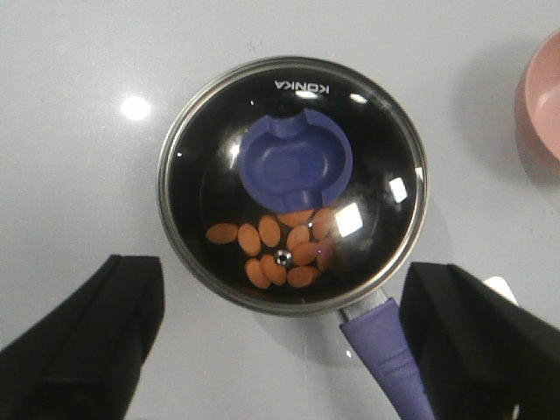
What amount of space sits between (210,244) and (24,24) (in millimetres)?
294

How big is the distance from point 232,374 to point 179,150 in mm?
181

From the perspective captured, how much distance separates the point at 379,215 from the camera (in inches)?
10.45

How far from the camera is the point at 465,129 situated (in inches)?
14.61

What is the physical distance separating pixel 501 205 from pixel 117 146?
0.328m

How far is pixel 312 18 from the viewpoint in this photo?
393mm

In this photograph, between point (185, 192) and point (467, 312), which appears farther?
point (185, 192)

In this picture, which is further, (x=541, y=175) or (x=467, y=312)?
(x=541, y=175)

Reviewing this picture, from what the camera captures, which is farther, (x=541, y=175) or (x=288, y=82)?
(x=541, y=175)

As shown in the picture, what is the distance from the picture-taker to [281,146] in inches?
9.23

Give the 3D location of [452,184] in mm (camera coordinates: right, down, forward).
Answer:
(145, -5, 362)

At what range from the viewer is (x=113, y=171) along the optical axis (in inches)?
14.52

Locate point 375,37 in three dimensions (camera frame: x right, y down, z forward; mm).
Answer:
(86, -138, 389)

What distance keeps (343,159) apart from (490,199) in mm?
193

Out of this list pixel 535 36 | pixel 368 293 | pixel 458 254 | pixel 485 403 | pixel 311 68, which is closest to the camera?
pixel 485 403

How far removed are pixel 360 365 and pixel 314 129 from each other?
203 millimetres

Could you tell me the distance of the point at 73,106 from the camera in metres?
0.380

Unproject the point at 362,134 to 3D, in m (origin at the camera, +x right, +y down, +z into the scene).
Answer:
(0.053, -0.036, 0.276)

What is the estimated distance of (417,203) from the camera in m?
0.268

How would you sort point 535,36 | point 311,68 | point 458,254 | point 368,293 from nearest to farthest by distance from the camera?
point 368,293 < point 311,68 < point 458,254 < point 535,36

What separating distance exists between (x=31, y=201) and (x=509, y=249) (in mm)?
398

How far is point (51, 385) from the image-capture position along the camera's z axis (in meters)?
0.066

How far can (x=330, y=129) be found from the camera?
233mm
